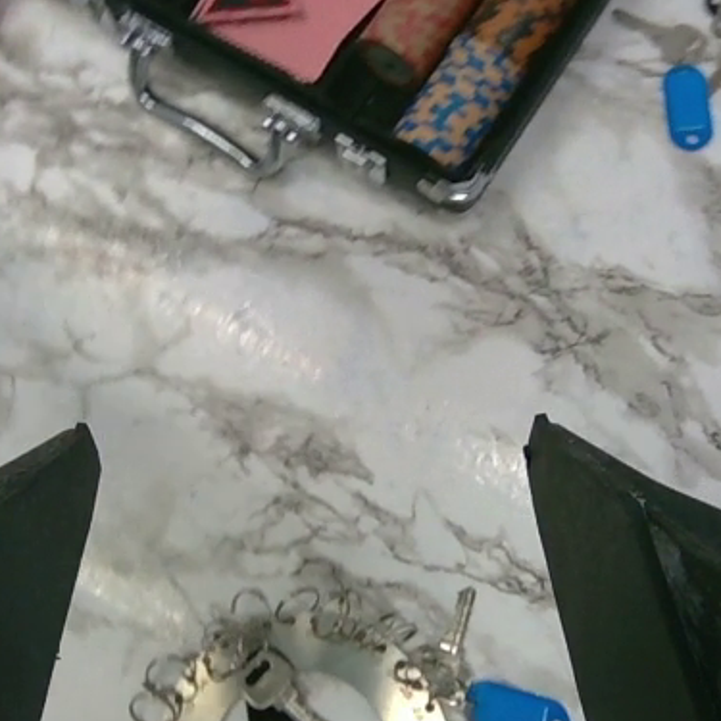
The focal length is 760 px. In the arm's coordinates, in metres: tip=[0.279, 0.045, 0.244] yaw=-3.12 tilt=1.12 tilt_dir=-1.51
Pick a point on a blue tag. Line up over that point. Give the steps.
Blue tag: at (514, 714)
Where the gripper would land: (369, 494)
Offset right in the image ≈ 0.065 m
Offset up in the image ≈ -0.099 m
Image right, in the arm's axes = (cos(yaw), sin(yaw)) = (cos(-3.12), sin(-3.12)) = (-1.000, -0.022)
Image up, in the arm's axes = (-sin(yaw), cos(yaw)) = (0.022, -1.000)
Move = offset right · image right + offset up · image up = 0.065 · (-1.000, -0.022) + (-0.099) · (0.022, -1.000) = (-0.067, 0.098) m
Goal = tip + move = (0.279, 0.045) + (-0.067, 0.098) = (0.212, 0.143) m
Distance to move = √((-0.067)² + 0.098²) = 0.119 m
Already lined up (within 0.02 m)? 0.119 ≥ 0.02, so no
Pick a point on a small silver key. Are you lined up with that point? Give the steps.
Small silver key: at (270, 685)
Where the gripper would land: (369, 494)
Offset right in the image ≈ -0.048 m
Offset up in the image ≈ -0.088 m
Image right, in the arm's axes = (cos(yaw), sin(yaw)) = (cos(-3.12), sin(-3.12)) = (-1.000, -0.022)
Image up, in the arm's axes = (-sin(yaw), cos(yaw)) = (0.022, -1.000)
Move = offset right · image right + offset up · image up = -0.048 · (-1.000, -0.022) + (-0.088) · (0.022, -1.000) = (0.046, 0.089) m
Goal = tip + move = (0.279, 0.045) + (0.046, 0.089) = (0.325, 0.134) m
Distance to move = √(0.046² + 0.089²) = 0.100 m
Lined up (within 0.02 m)? 0.100 ≥ 0.02, so no
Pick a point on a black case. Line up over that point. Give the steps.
Black case: at (347, 108)
Where the gripper would land: (369, 494)
Offset right in the image ≈ -0.007 m
Offset up in the image ≈ 0.196 m
Image right, in the arm's axes = (cos(yaw), sin(yaw)) = (cos(-3.12), sin(-3.12)) = (-1.000, -0.022)
Image up, in the arm's axes = (-sin(yaw), cos(yaw)) = (0.022, -1.000)
Move = offset right · image right + offset up · image up = -0.007 · (-1.000, -0.022) + 0.196 · (0.022, -1.000) = (0.011, -0.196) m
Goal = tip + move = (0.279, 0.045) + (0.011, -0.196) = (0.290, -0.151) m
Distance to move = √(0.011² + (-0.196)²) = 0.196 m
Already lined up (within 0.02 m)? 0.196 ≥ 0.02, so no
